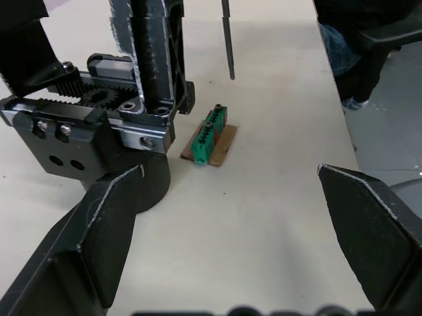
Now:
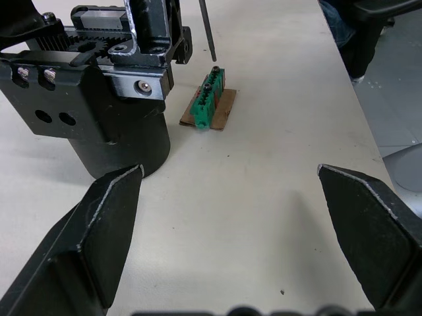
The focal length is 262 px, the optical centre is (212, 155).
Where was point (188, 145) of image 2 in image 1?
[187, 180]
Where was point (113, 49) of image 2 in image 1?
[123, 106]
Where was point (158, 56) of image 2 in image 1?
[162, 117]
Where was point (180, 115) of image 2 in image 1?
[182, 149]
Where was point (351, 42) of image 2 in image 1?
[356, 67]
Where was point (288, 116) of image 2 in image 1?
[283, 156]
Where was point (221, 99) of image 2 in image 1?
[222, 135]
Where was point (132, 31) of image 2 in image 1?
[141, 96]
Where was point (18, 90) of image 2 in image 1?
[36, 139]
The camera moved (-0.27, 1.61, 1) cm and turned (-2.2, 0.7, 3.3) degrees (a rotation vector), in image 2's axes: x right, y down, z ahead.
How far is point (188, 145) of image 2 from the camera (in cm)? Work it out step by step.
Match in image 1: (187, 180)
Lens distortion: small
With the camera's turn undone = (187, 180) rotated by (2.2, -0.7, -3.3) degrees = (185, 171)
Parallax in y = 171 - 145 = 26 px
Pixels from centre = 171 - 155 = 16 px
Depth = (focal length * move down - pixels from centre * move ahead) / parallax = (262 * 1.61 - 16 * 1) / 26 = (421.82 - 16) / 26 = 405.82 / 26 = 15.6 cm
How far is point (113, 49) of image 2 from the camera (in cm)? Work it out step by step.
Match in image 1: (123, 106)
Lens distortion: small
With the camera's turn undone = (123, 106) rotated by (2.2, -0.7, -3.3) degrees = (116, 101)
Parallax in y = 101 - 49 = 52 px
Pixels from centre = 101 - 155 = -54 px
Depth = (focal length * move down - pixels from centre * move ahead) / parallax = (262 * 1.61 - (-54) * 1) / 52 = (421.82 - (-54)) / 52 = 475.82 / 52 = 9.2 cm
